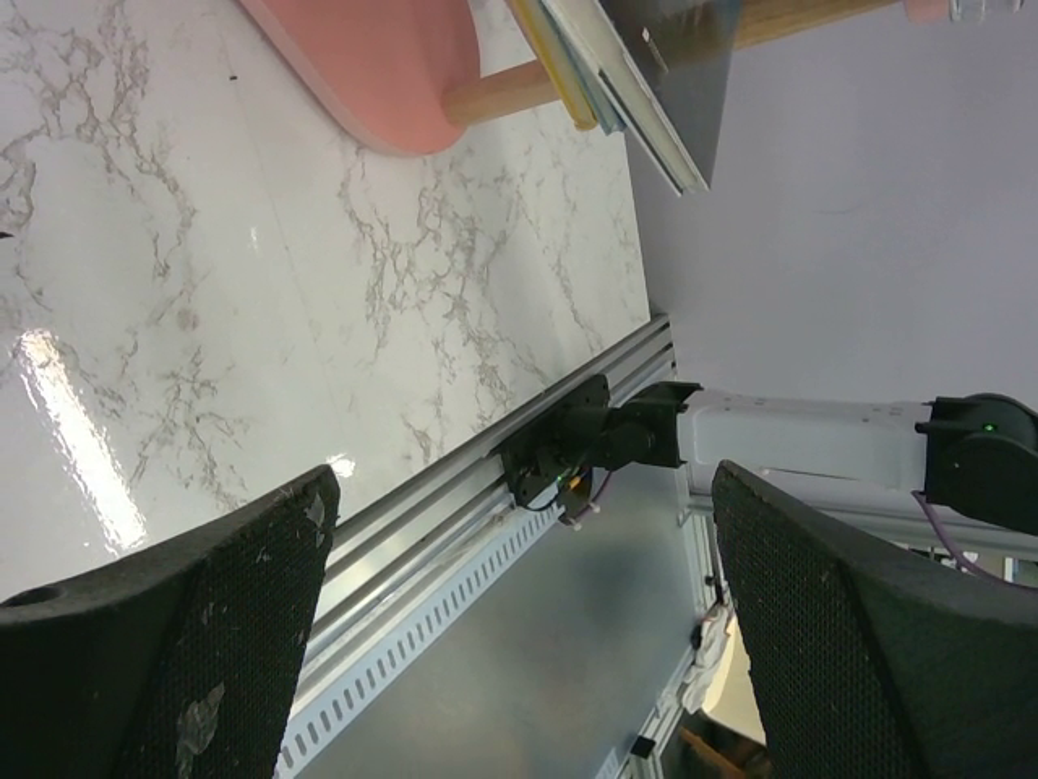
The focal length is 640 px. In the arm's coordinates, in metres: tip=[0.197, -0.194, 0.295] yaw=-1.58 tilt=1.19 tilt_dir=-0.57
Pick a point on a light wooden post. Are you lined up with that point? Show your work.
Light wooden post: at (521, 88)
Where the gripper would land if lowered vertically: (80, 439)
Error right in the image ≈ 0.231 m
Error up in the image ≈ 0.240 m
Image right, in the arm's axes = (cos(yaw), sin(yaw)) = (cos(-1.58), sin(-1.58)) = (-0.009, -1.000)
Image up, in the arm's axes = (-sin(yaw), cos(yaw)) = (1.000, -0.009)
Move = error right × image right + error up × image up = 0.231 × (-0.009, -1.000) + 0.240 × (1.000, -0.009) = (0.238, -0.233) m
New position = tip + move = (0.197, -0.194) + (0.238, -0.233) = (0.435, -0.427) m
Length of the move = √(0.238² + (-0.233)²) = 0.333 m
Lined up (within 0.02 m)? 0.333 ≥ 0.02, so no
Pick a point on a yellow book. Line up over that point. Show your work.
Yellow book: at (563, 73)
Where the gripper would land if lowered vertically: (80, 439)
Error right in the image ≈ 0.137 m
Error up in the image ≈ 0.178 m
Image right, in the arm's axes = (cos(yaw), sin(yaw)) = (cos(-1.58), sin(-1.58)) = (-0.009, -1.000)
Image up, in the arm's axes = (-sin(yaw), cos(yaw)) = (1.000, -0.009)
Move = error right × image right + error up × image up = 0.137 × (-0.009, -1.000) + 0.178 × (1.000, -0.009) = (0.177, -0.139) m
New position = tip + move = (0.197, -0.194) + (0.177, -0.139) = (0.374, -0.333) m
Length of the move = √(0.177² + (-0.139)²) = 0.225 m
Lined up before moving (within 0.02 m)? 0.225 ≥ 0.02, so no
